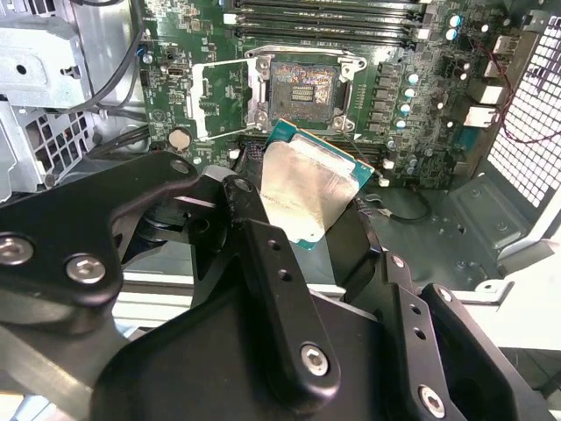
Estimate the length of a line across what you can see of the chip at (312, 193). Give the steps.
Physical size ~ 3.8 cm
Edge pixels: (262, 166), (343, 210)
Size in pixels = sqrt((343 - 262)**2 + (210 - 166)**2) = 92 px
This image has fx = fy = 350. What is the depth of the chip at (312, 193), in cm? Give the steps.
Distance = focal length * physical size / size in pixels = 350 * 3.8 / 92 = 14.5 cm
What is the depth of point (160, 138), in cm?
33.7
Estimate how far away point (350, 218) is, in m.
0.141
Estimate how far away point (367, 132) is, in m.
0.327
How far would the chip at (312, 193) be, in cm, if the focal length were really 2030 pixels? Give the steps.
Distance = focal length * physical size / size in pixels = 2030 * 3.8 / 92 = 83.8 cm
